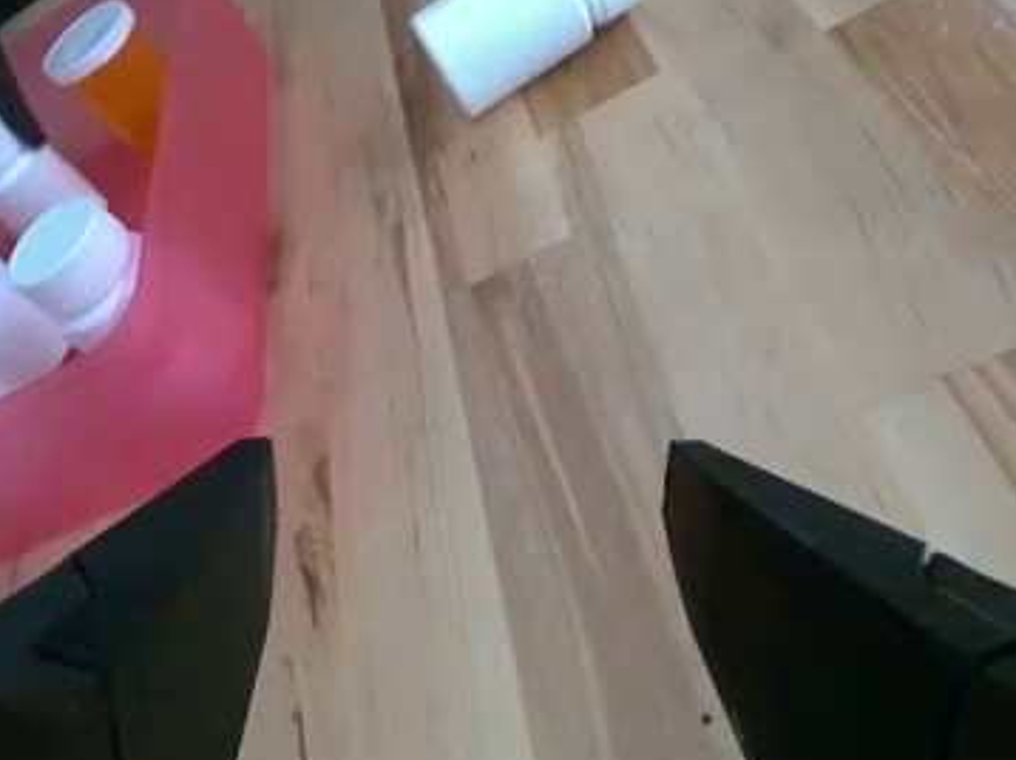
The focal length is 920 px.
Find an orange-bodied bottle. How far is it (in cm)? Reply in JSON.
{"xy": [106, 58], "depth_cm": 37.3}
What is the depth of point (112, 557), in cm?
7.5
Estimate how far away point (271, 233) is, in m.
0.352
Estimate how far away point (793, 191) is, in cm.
23.8
